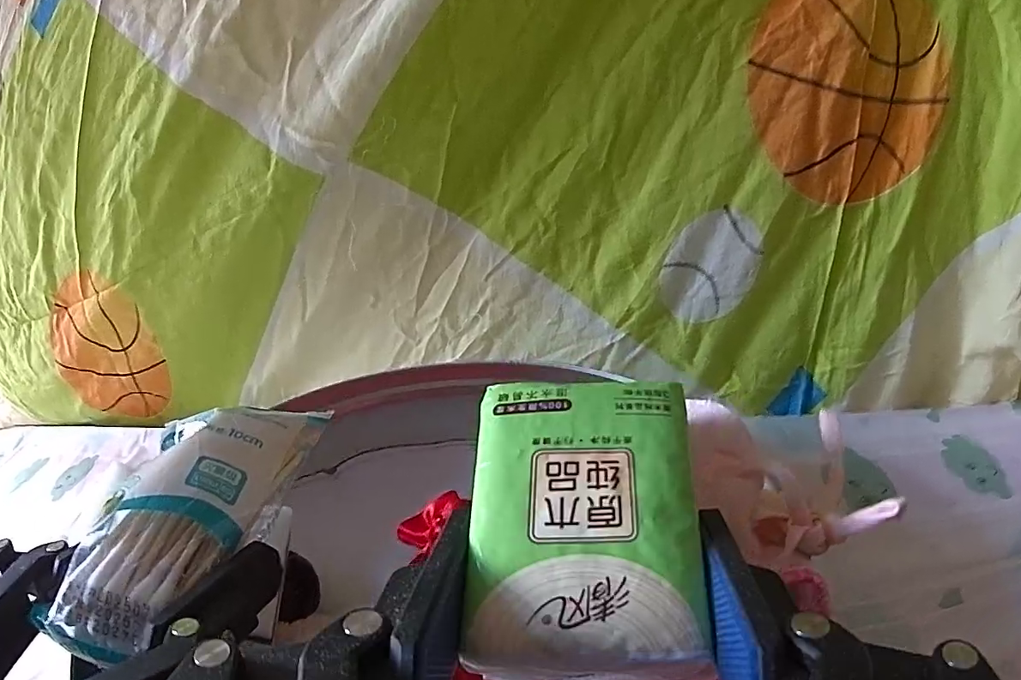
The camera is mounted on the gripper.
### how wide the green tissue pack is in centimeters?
4.7 cm

